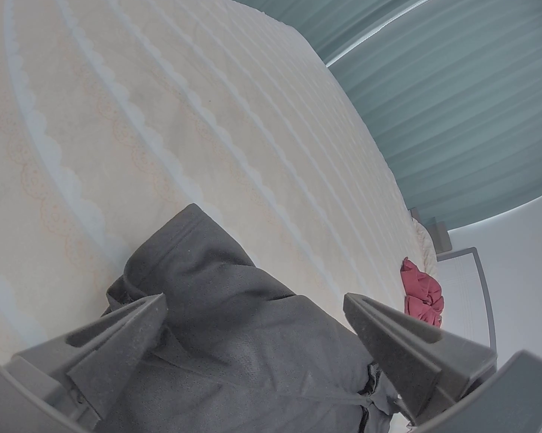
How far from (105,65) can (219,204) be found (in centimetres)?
18.6

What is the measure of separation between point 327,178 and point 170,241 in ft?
1.022

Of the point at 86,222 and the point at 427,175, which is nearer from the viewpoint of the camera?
the point at 86,222

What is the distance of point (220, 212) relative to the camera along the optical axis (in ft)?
0.571

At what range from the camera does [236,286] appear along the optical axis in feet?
0.500

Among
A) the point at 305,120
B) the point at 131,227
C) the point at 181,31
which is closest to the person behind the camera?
the point at 131,227

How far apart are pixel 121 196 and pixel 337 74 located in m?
1.569

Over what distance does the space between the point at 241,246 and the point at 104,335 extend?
0.129 m

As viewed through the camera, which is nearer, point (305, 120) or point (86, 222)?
point (86, 222)

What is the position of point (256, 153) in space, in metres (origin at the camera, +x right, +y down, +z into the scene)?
(-0.017, -0.079, 0.236)

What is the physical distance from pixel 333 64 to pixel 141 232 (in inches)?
61.94

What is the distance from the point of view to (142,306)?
0.230ft

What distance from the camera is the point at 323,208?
1.036ft

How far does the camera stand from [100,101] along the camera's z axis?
11.1 cm

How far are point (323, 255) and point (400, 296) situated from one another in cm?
48.7

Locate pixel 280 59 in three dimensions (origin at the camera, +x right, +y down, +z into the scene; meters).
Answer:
(0.035, -0.427, 0.435)

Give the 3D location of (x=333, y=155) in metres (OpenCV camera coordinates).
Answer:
(0.146, -0.139, 0.431)

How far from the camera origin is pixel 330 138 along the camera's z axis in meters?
0.463

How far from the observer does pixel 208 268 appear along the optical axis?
0.145 metres

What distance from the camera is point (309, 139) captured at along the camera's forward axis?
361 millimetres

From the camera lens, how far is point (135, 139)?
13.0 cm

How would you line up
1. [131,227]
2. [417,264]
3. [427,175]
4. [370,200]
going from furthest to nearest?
[427,175]
[417,264]
[370,200]
[131,227]
